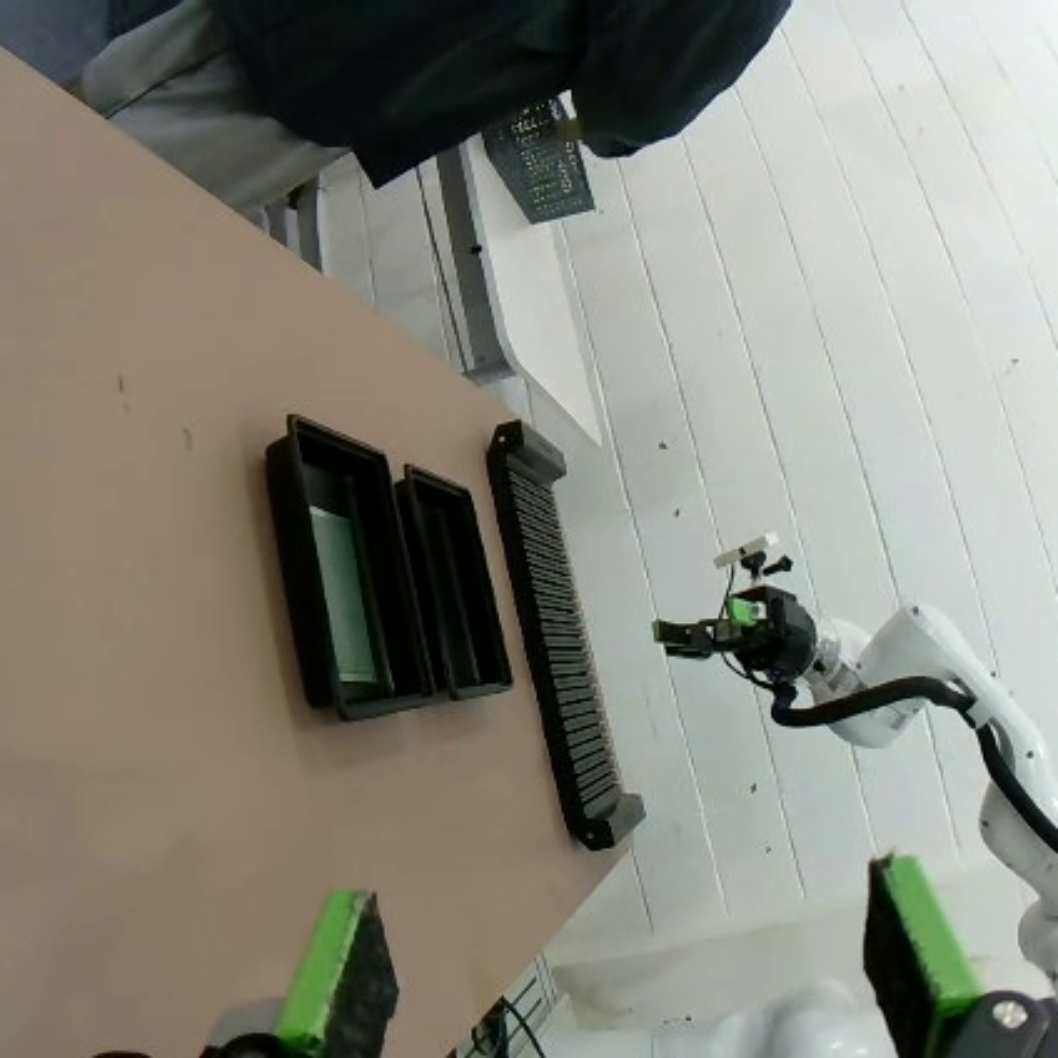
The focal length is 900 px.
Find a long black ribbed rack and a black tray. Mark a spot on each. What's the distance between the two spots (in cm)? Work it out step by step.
Long black ribbed rack: at (525, 462), depth ≈ 102.3 cm
Black tray: at (452, 535), depth ≈ 76.8 cm
Gap in the image plane ≈ 10.8 cm
Depth gap = 102.3 − 76.8 = 25.5 cm
Straight-line distance = √(gap in the image plane² + depth gap²) = √(10.8² + 25.5²) = 27.7 cm
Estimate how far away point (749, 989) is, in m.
2.029
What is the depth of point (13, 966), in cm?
24.9
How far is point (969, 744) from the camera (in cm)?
197.7
